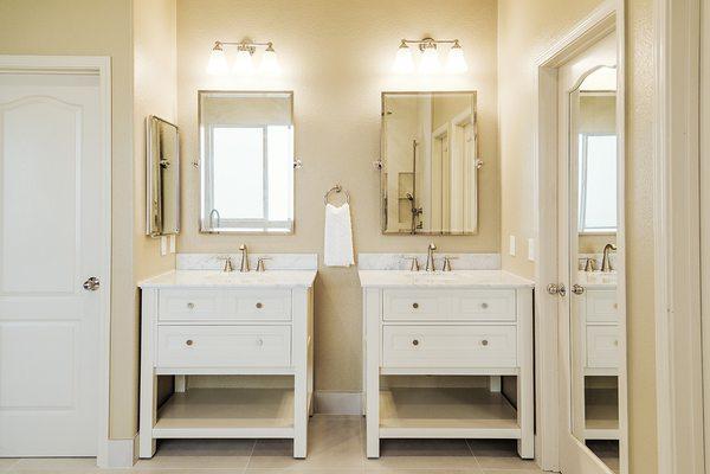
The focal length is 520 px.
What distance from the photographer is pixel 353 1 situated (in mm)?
3342

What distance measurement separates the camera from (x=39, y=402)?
267 centimetres

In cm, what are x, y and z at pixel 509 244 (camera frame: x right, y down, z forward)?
(93, 5, 314)

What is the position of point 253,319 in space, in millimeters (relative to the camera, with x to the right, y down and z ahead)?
(-515, 419, 2650)

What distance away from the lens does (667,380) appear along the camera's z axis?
161cm

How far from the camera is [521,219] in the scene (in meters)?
2.92

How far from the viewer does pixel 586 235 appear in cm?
229

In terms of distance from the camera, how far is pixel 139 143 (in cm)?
270

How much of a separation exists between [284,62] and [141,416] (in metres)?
2.24

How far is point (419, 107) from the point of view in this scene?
10.8 ft

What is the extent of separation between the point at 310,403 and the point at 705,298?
224 centimetres

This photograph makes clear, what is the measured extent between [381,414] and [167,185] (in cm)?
181

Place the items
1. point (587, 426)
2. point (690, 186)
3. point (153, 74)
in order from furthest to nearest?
point (153, 74), point (587, 426), point (690, 186)

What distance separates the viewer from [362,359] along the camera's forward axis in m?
3.29

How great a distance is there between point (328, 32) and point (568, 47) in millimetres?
1600

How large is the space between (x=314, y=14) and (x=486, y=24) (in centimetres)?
111

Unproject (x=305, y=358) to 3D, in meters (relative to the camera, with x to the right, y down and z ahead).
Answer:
(-0.25, 0.62, 2.65)

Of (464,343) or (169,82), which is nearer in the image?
(464,343)

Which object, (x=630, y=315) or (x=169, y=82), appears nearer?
(x=630, y=315)

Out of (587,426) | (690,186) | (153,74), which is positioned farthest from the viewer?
(153,74)

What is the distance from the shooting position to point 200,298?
2.65 m

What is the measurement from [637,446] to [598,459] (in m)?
0.46

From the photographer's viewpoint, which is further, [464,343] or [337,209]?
[337,209]
